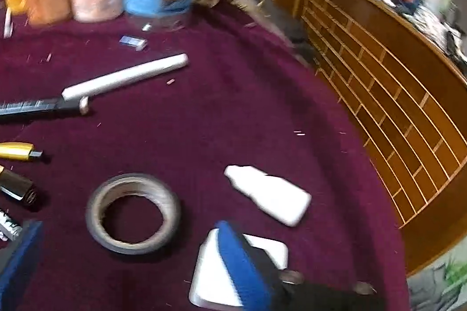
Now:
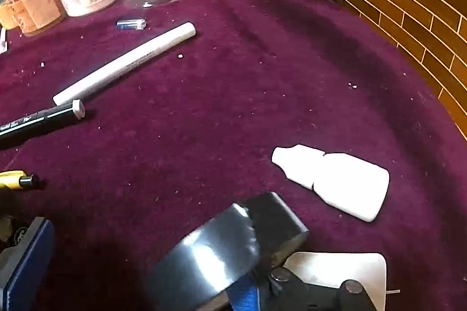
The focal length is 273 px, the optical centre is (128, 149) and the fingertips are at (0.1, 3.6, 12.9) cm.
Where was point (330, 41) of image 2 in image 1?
[289, 96]
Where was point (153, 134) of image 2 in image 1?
[142, 139]
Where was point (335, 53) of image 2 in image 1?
[292, 106]
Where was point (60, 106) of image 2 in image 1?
[68, 100]
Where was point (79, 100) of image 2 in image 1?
[86, 99]
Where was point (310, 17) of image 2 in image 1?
[279, 73]
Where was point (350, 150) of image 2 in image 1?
[286, 177]
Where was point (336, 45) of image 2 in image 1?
[294, 100]
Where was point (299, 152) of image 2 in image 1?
[248, 170]
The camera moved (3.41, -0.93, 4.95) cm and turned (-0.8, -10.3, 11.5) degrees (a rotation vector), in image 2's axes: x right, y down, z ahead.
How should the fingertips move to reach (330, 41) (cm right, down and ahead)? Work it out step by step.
In image 1: (289, 96)
Lens distortion: too large to triangulate
Depth by eye ≈ 16.2 cm
Right of the camera ≈ 16.1 cm
Down from the camera ≈ -8.6 cm
From the fingertips = (right, down, depth) - fingertips = (16.1, -8.6, 16.2) - (0.1, 3.6, 12.9) = (16.0, -12.2, 3.3) cm
Is that point where the fingertips would close? no
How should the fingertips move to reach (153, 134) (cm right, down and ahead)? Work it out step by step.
In image 1: (142, 139)
Lens distortion: small
Corrected for the turn = (142, 139) rotated by (0.8, 10.3, -11.5) degrees = (189, 127)
Shift in x = 189 - 153 = 36 px
Pixels from centre = 189 - 128 = 61 px
Depth = (focal length × move right - pixels from centre × move ahead) / shift = (273 × 3.41 - 61 × 4.95) / 36 = (930.93 - 301.95) / 36 = 628.98 / 36 = 17.5 cm
Right of the camera = (x - centre x) × depth / focal length = (153 - 128) × 17.5 / 273 = 1.6 cm
Down from the camera = (y - centre y) × depth / focal length = (134 - 149) × 17.5 / 273 = -1.0 cm
From the fingertips = (right, down, depth) - fingertips = (1.6, -1.0, 17.5) - (0.1, 3.6, 12.9) = (1.5, -4.6, 4.6) cm
Is that point where the fingertips would close? no
